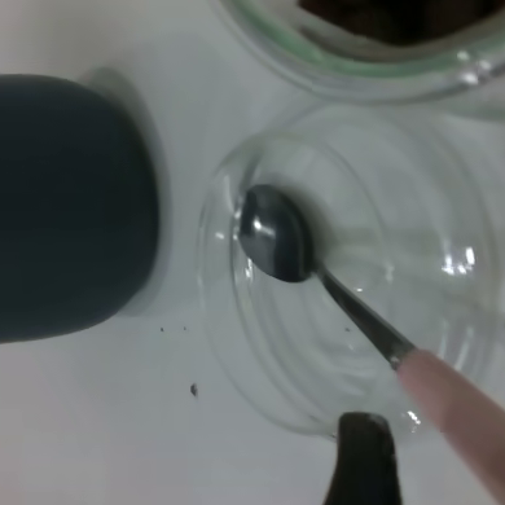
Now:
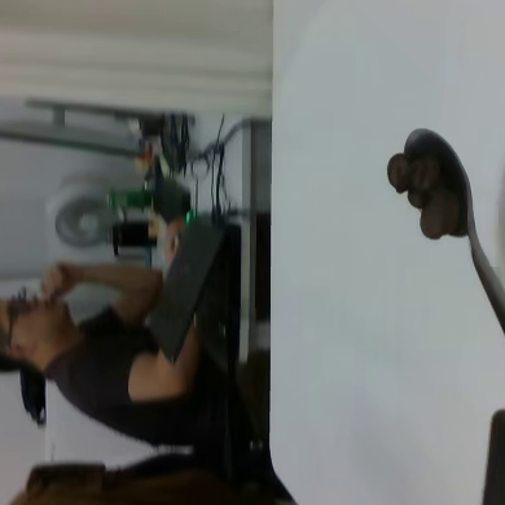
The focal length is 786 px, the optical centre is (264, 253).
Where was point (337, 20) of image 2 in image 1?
out of view
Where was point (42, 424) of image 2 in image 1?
out of view
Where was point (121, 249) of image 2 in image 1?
out of view
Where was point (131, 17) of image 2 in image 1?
out of view
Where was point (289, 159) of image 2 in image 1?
out of view
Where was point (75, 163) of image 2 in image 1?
out of view
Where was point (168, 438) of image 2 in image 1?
out of view
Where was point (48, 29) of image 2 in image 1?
out of view
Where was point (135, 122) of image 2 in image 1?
out of view
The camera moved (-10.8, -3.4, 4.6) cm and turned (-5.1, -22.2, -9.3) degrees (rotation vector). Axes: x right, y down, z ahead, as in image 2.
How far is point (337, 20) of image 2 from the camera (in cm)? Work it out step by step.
In image 1: out of view, so can't triangulate
Depth ≈ 65.1 cm
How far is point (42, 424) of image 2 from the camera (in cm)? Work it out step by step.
In image 1: out of view, so can't triangulate
Depth ≈ 233.6 cm
